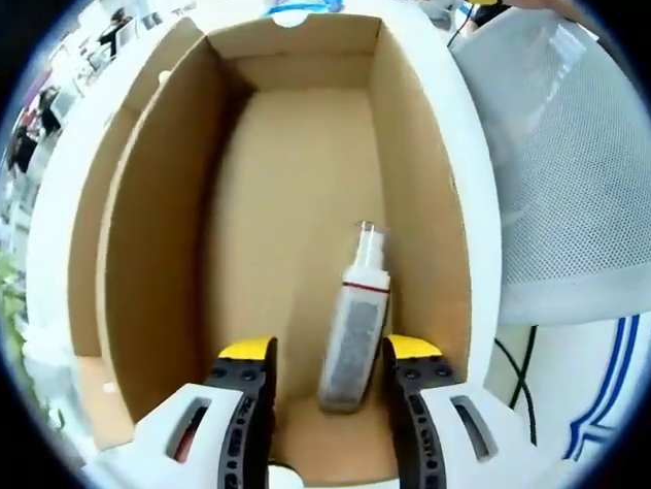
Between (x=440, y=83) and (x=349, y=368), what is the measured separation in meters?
0.323

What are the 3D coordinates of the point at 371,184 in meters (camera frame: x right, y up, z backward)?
(0.035, 0.047, -0.163)

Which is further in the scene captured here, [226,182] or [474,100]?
[474,100]

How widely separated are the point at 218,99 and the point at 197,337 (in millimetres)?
207

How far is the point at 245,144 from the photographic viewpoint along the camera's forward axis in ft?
0.550

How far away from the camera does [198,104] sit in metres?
0.126

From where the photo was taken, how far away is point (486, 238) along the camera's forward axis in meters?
0.162

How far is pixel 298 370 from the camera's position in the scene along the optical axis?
137mm

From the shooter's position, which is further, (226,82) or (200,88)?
(226,82)

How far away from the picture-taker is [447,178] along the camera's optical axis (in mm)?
78

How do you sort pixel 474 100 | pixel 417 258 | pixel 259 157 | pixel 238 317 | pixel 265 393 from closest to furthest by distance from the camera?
pixel 265 393, pixel 417 258, pixel 238 317, pixel 259 157, pixel 474 100

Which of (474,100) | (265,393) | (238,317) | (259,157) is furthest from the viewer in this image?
(474,100)

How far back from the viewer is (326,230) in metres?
0.155

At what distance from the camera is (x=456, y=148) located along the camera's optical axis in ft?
0.584

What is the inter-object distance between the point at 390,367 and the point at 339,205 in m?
0.114

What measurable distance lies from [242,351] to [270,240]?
0.276ft

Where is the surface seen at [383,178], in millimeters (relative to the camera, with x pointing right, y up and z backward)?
(45, 51, -161)

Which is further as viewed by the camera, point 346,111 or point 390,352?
point 346,111

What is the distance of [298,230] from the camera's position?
0.155 m

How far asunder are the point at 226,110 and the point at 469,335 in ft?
0.820

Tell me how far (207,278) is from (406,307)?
0.466 ft

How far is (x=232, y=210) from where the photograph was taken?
0.157 m

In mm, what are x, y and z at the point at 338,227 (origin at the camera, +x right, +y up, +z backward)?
(9, 12, -155)
